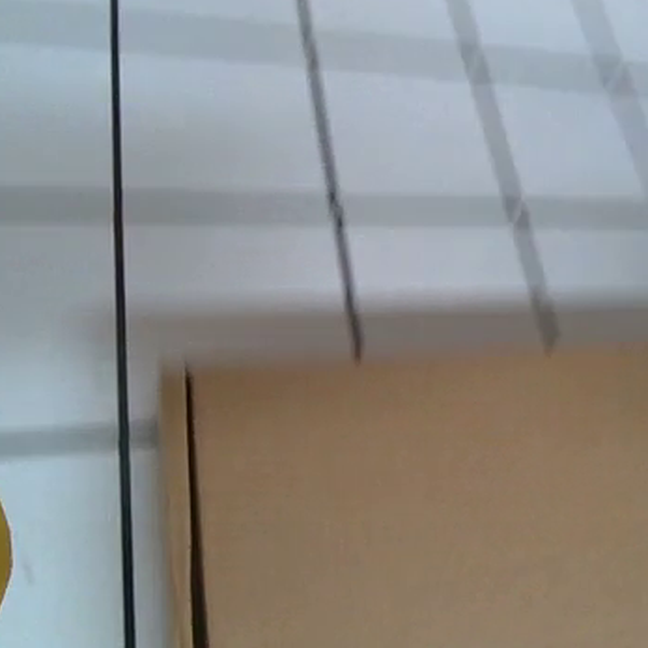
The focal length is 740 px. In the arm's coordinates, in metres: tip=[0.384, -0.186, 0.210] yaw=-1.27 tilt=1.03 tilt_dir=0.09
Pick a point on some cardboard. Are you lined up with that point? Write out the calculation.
Cardboard: at (445, 527)
Going straight down, the gripper lands at: (197, 618)
Offset right in the picture ≈ 0.081 m
Offset up in the picture ≈ 0.030 m
Picture right, in the arm's axes = (cos(yaw), sin(yaw)) = (cos(-1.27), sin(-1.27)) = (0.296, -0.955)
Picture up, in the arm's axes = (-sin(yaw), cos(yaw)) = (0.955, 0.296)
Move = offset right × picture right + offset up × picture up = 0.081 × (0.296, -0.955) + 0.030 × (0.955, 0.296) = (0.053, -0.068) m
Target = tip + move = (0.384, -0.186) + (0.053, -0.068) = (0.437, -0.254) m
Distance to move = √(0.053² + (-0.068)²) = 0.086 m
Lined up (within 0.02 m)? 0.086 ≥ 0.02, so no
